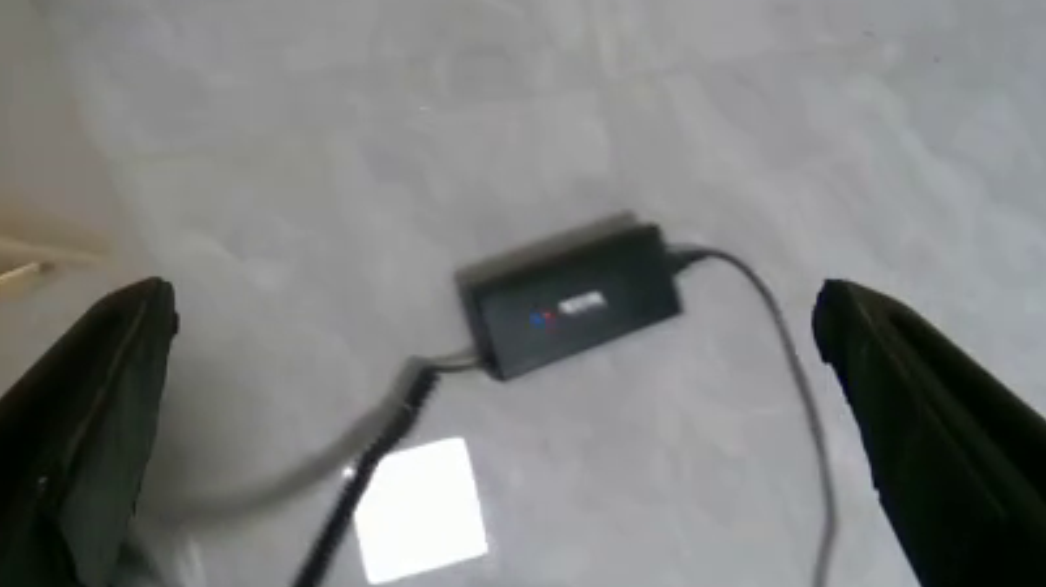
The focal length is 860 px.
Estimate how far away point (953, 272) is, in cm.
97.0
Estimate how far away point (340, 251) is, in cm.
82.4
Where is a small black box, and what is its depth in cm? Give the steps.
Pixel: (559, 298)
Edges: (473, 329), (668, 264)
Size in pixels = sqrt((668 - 473)**2 + (329 - 264)**2) = 206 px
Real size ~ 20.4 cm
Depth = focal length * real size / size in pixels = 860 * 20.4 / 206 = 85.2 cm
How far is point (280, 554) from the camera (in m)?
0.823
